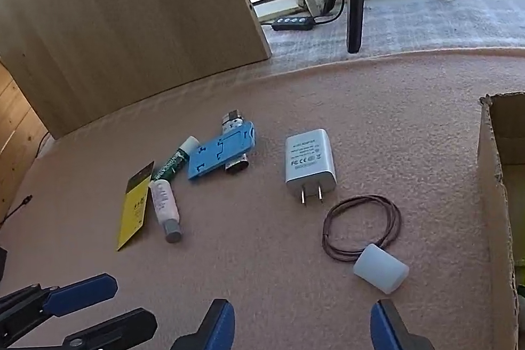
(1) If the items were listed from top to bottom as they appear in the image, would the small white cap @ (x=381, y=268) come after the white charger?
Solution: yes
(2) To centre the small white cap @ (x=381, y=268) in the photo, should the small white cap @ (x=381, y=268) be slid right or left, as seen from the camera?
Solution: left
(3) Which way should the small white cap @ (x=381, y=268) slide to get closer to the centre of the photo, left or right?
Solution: left
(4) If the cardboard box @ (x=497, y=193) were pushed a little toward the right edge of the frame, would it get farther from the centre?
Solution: yes
